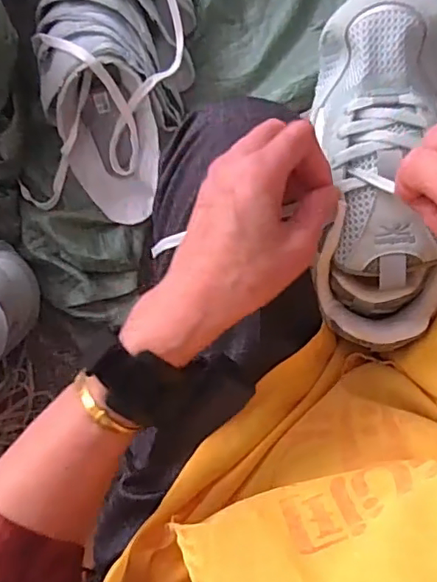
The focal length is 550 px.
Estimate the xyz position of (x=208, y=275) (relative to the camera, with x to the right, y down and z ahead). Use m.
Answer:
(-0.005, -0.008, 0.288)

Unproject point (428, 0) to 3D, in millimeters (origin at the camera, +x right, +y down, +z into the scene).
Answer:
(137, -189, 353)

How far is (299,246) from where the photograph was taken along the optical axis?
0.31 metres

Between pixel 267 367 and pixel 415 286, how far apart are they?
0.12 meters

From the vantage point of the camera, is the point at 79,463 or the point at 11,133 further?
the point at 11,133

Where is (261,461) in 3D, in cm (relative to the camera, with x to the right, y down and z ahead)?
(2.8, 10.8, 35.7)

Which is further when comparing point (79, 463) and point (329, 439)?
point (329, 439)

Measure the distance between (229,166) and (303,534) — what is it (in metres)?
0.19

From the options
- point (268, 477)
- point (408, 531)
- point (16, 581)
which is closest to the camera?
point (408, 531)

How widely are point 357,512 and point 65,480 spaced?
14.5 cm

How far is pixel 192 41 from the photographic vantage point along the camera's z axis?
79.8 centimetres

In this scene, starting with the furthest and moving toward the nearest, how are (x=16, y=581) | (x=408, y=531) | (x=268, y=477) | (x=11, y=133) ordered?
(x=11, y=133) > (x=268, y=477) > (x=16, y=581) > (x=408, y=531)

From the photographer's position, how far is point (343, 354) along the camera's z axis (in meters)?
0.41

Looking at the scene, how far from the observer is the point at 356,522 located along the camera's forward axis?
0.869 ft

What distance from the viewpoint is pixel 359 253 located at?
0.35 m

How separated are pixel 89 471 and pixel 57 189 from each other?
634 millimetres

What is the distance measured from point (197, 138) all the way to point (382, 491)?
0.26m

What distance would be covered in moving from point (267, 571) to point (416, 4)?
342mm

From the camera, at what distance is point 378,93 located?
353mm

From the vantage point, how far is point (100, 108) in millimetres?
791

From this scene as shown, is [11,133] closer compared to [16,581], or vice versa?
[16,581]

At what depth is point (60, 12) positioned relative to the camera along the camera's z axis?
71.9cm

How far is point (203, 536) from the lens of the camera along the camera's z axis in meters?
0.27
